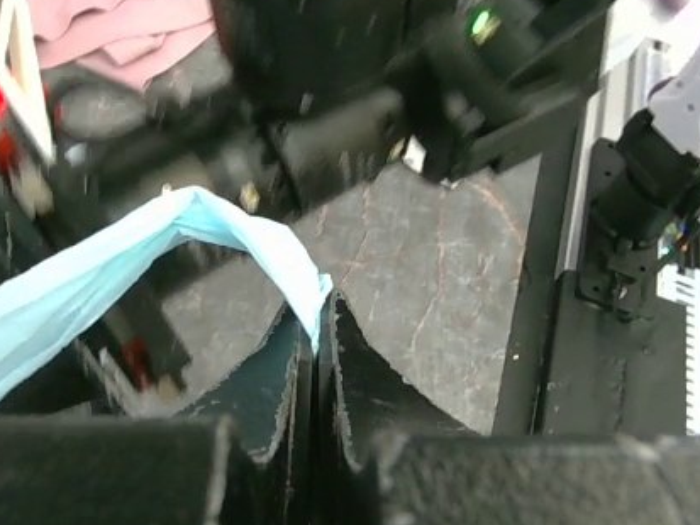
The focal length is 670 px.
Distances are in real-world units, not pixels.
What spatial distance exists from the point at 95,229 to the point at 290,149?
6.4 centimetres

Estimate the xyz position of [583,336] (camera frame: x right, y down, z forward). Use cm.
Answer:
(19.3, 6.0, 55.9)

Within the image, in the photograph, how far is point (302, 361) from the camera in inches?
4.10

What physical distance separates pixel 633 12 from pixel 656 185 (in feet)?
1.092

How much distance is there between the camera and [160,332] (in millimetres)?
200

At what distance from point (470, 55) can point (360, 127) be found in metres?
0.042

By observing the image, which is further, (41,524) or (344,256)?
(344,256)

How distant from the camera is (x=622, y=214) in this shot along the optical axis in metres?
0.587

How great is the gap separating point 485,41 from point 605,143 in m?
0.499

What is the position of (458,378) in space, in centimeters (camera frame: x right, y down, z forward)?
(8.3, 8.9, 52.0)

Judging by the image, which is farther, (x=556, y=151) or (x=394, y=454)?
(x=556, y=151)

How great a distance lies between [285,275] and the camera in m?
0.122

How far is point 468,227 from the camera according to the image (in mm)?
598

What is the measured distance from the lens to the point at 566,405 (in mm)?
525

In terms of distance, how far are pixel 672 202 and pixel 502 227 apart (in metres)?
0.139

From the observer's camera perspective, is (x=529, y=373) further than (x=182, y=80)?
No

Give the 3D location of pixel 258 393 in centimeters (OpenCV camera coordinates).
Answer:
(-1.2, 1.7, 8.9)

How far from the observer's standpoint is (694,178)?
1.667 ft

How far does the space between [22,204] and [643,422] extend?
19.53 inches

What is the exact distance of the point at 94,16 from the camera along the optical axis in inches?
24.51

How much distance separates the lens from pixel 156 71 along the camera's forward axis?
61.5 cm

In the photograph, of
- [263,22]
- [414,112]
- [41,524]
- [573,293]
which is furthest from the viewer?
[573,293]

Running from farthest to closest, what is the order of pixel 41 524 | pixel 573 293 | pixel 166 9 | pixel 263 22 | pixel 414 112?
pixel 166 9 > pixel 573 293 > pixel 414 112 > pixel 263 22 > pixel 41 524
